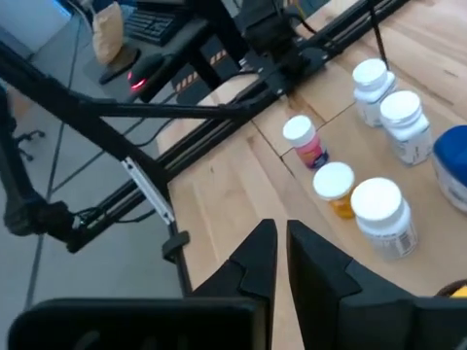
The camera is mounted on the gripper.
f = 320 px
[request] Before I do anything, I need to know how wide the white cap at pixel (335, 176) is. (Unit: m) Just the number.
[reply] 0.043
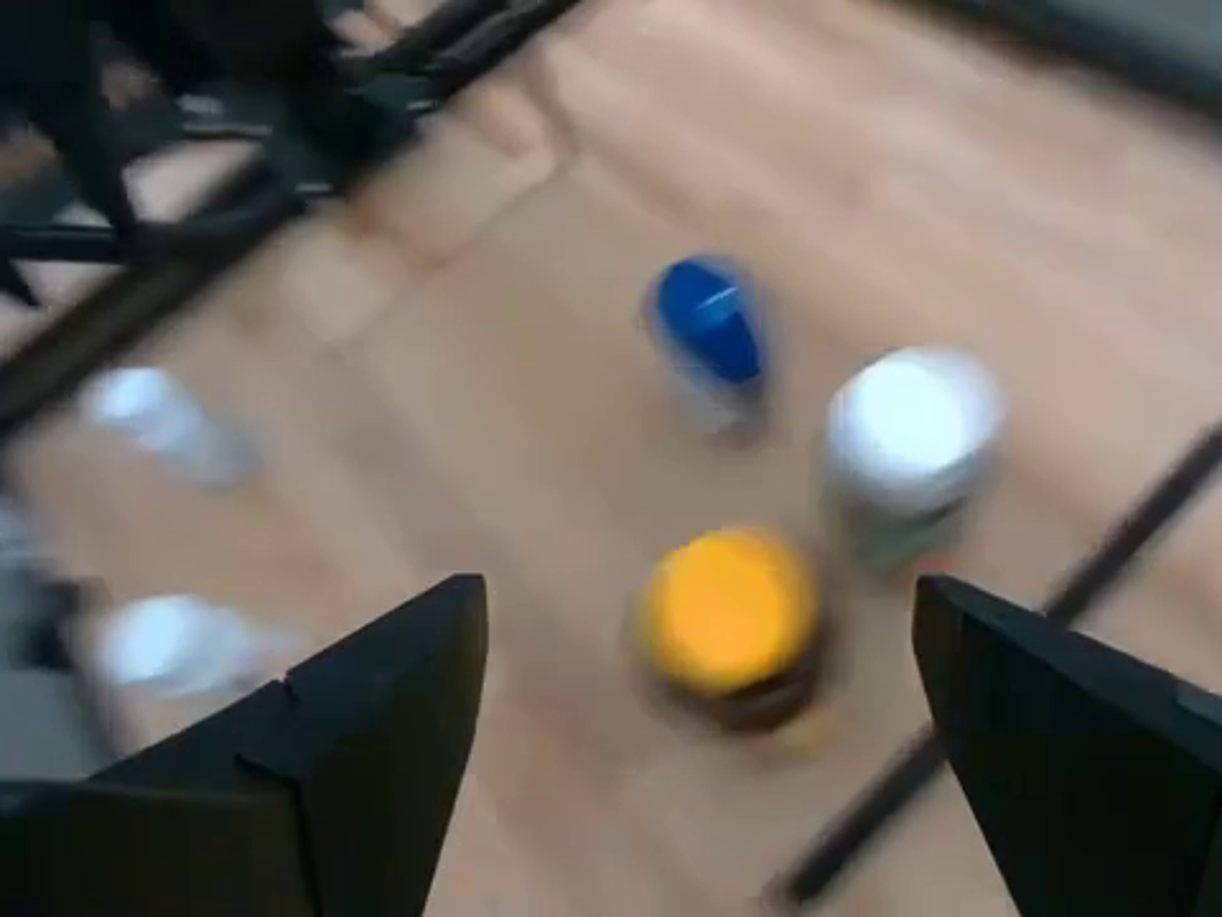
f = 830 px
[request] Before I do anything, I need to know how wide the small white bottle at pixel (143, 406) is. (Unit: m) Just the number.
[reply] 0.045
